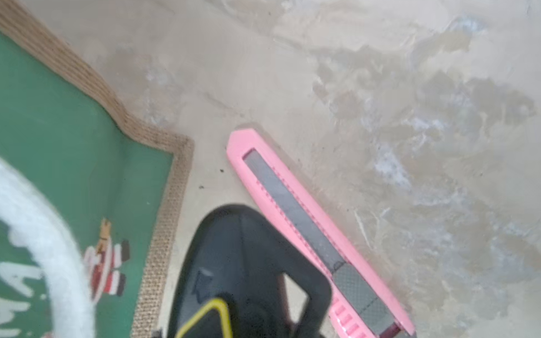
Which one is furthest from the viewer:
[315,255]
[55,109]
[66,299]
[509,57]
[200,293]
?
[509,57]

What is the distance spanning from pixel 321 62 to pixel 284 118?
4.5 cm

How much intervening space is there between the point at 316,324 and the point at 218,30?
0.741 ft

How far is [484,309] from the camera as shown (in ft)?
0.70

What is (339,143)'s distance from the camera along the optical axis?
0.787ft

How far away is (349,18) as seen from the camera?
260 mm

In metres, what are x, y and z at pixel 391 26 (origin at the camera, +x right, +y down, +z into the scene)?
(0.079, -0.089, 0.256)

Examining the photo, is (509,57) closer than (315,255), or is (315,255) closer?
(315,255)

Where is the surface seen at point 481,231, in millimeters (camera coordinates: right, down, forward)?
(115, 32, 223)

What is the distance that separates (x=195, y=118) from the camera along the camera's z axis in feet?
0.82

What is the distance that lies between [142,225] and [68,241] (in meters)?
0.12

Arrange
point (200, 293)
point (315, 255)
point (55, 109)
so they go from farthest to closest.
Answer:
1. point (315, 255)
2. point (55, 109)
3. point (200, 293)

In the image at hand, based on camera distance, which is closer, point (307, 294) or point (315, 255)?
point (307, 294)

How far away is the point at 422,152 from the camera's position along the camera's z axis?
0.23m

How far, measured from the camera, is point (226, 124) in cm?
24.9

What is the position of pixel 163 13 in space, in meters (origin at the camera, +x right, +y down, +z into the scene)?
(-0.083, -0.111, 0.275)

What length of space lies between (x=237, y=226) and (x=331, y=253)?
5.52 inches

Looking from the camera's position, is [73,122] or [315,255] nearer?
[73,122]

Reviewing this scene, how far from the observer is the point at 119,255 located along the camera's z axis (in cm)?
21.9

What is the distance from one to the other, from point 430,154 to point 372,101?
4.5cm

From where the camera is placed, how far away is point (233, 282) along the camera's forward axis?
0.280 ft

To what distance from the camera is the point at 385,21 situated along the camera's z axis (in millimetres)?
257

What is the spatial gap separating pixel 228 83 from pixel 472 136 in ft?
0.51
